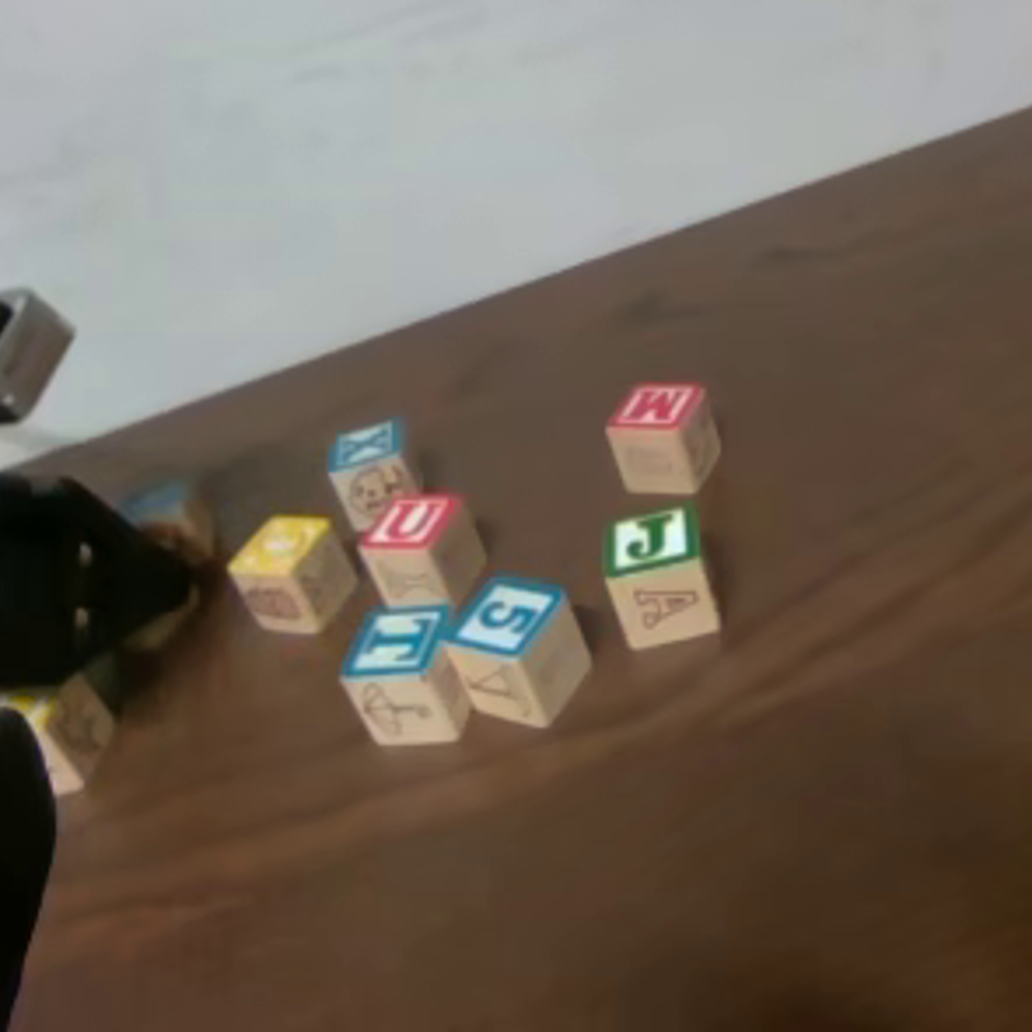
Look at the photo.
**Which side edge of the image is the green block at column 652, row 540 not nearer to than the cube at column 400, row 680, left or right?**
left

**If I nudge the cube at column 400, row 680 closer to the green block at column 652, row 540, which way does it travel in the photo, right or left?**
right

